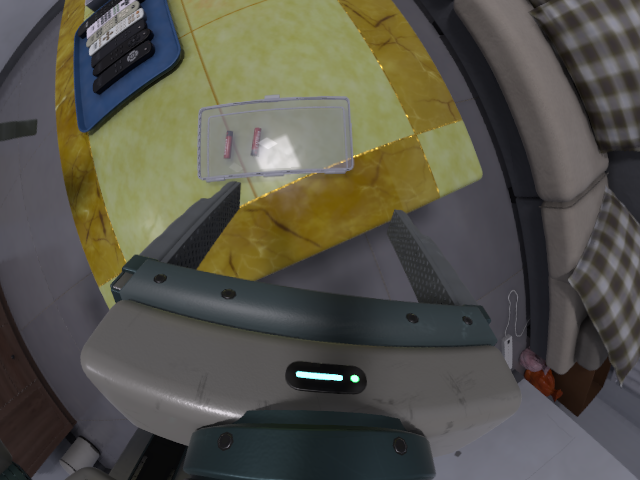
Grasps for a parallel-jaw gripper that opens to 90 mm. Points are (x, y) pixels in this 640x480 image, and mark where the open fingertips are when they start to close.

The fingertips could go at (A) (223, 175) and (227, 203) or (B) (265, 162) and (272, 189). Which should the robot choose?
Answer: B

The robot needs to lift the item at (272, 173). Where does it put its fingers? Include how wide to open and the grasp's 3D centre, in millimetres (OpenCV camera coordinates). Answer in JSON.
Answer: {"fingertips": [[262, 186], [268, 164]], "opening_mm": 33, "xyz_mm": [-80, -94, 355]}

